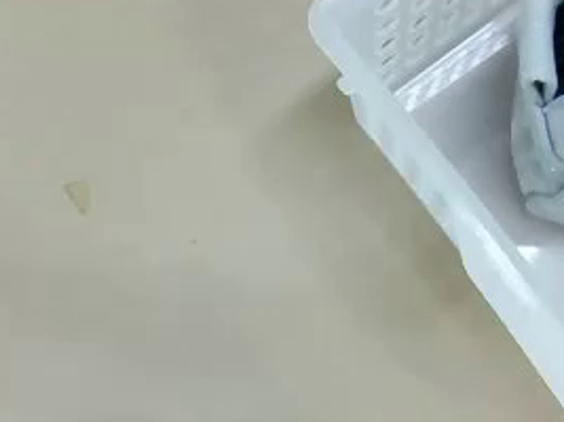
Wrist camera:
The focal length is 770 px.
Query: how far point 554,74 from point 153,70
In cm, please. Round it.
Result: 14
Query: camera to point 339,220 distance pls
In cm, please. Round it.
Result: 25
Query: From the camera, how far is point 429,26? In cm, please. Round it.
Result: 23
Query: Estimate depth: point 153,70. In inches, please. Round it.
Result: 10
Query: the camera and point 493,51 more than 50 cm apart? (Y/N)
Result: N
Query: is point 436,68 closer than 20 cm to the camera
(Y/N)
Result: N
